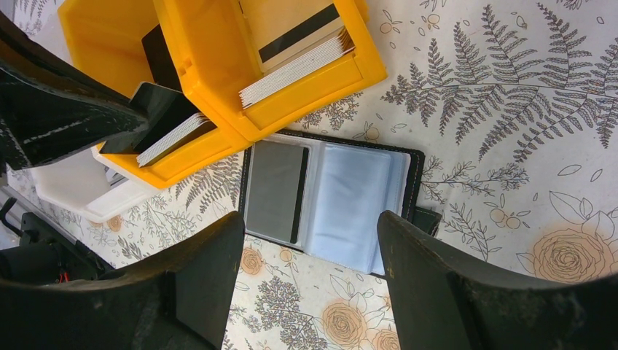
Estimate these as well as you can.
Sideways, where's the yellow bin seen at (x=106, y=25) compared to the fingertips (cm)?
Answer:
20.1 cm to the left
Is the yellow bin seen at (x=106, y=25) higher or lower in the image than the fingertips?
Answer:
higher
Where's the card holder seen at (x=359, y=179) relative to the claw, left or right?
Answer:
right
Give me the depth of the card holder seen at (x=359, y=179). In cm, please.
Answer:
24.4 cm
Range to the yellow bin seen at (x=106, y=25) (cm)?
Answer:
30.4 cm
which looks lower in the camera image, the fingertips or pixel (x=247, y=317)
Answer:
pixel (x=247, y=317)
